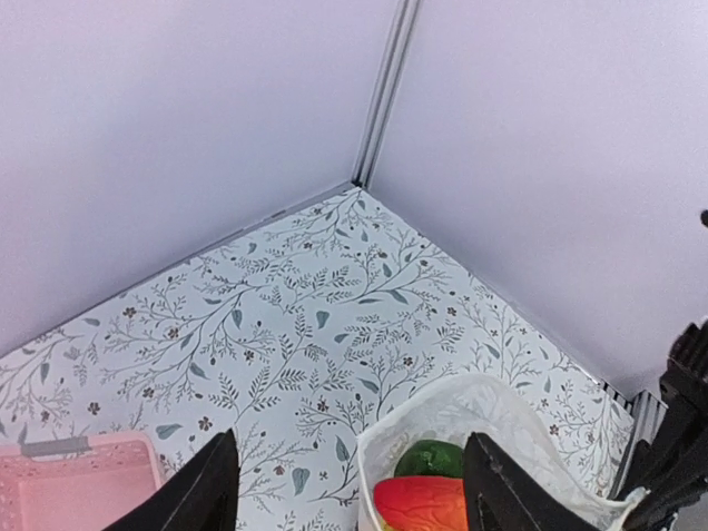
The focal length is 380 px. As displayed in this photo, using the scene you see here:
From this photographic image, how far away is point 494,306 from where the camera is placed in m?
0.619

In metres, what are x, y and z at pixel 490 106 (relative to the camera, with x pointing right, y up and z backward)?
(0.223, 0.258, -0.555)

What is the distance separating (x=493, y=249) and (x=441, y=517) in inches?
21.41

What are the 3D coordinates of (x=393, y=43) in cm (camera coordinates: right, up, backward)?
(7.1, 39.3, -59.4)

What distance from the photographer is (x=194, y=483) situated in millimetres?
66

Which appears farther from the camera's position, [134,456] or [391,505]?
[134,456]

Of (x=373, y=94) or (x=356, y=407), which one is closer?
(x=356, y=407)

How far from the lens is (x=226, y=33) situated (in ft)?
1.247

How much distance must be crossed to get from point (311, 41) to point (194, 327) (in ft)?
1.425

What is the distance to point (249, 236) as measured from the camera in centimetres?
60.7

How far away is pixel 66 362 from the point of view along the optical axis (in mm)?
383

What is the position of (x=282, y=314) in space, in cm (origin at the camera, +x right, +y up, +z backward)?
(-10.0, -6.8, -51.9)

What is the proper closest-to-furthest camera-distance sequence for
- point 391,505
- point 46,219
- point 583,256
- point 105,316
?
1. point 391,505
2. point 46,219
3. point 105,316
4. point 583,256

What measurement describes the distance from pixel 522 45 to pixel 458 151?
224 mm

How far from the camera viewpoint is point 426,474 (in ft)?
0.820

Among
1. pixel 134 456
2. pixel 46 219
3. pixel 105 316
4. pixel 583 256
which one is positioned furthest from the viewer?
pixel 583 256

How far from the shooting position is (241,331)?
48.5 cm

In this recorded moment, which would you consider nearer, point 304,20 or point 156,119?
point 156,119

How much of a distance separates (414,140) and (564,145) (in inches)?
11.24

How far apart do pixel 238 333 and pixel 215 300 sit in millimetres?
65

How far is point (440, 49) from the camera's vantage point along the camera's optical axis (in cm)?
56.3

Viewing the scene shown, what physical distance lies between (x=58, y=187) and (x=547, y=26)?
67.6 cm

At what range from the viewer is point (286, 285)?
21.87 inches
